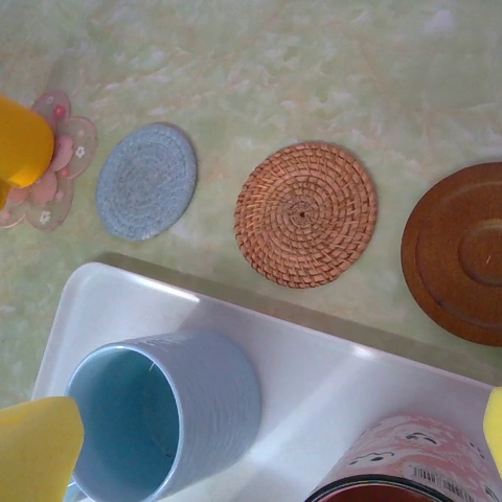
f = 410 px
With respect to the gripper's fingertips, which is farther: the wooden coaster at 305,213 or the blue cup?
The wooden coaster.
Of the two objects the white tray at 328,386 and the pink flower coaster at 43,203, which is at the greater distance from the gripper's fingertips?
The pink flower coaster.
